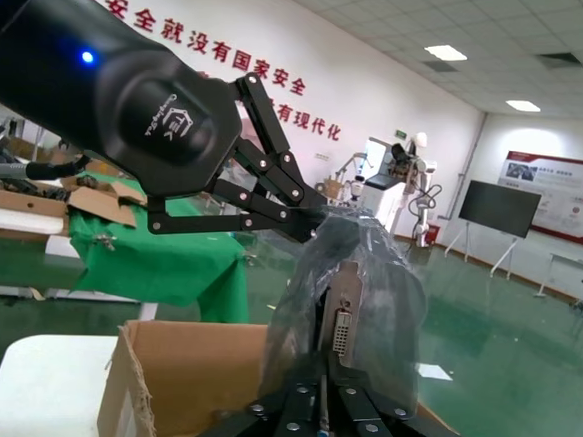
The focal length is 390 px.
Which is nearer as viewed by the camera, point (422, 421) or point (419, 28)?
point (422, 421)

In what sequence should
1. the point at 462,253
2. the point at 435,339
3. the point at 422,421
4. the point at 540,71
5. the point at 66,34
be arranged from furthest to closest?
1. the point at 462,253
2. the point at 540,71
3. the point at 435,339
4. the point at 66,34
5. the point at 422,421

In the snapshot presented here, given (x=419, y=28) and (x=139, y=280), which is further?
(x=419, y=28)

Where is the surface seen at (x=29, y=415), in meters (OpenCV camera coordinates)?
(-0.325, 0.244, 0.491)

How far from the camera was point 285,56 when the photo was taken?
233.43 inches

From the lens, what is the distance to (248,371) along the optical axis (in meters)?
0.542

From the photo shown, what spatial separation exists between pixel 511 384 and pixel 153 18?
5592 millimetres

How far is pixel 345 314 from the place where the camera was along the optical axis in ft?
0.522

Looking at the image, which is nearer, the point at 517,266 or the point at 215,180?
the point at 215,180

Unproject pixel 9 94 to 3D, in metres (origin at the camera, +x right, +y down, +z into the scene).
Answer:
(-0.130, -0.057, 0.182)

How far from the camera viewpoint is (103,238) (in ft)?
3.350

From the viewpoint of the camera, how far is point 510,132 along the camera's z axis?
7001mm

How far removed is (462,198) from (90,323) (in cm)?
695.7

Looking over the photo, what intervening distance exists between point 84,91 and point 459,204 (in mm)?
8021

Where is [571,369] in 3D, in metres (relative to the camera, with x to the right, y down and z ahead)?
(2.383, 1.287, 3.230)

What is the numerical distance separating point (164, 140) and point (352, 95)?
22.212ft

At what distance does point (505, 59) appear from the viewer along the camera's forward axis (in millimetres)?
5276

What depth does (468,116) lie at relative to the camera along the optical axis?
7446 millimetres

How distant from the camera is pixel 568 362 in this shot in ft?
11.052

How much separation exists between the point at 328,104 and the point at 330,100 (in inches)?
2.86

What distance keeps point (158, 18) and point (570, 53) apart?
5.161 m

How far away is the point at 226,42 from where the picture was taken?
18.205ft

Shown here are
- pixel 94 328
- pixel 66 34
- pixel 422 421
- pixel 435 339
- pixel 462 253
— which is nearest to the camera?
pixel 422 421
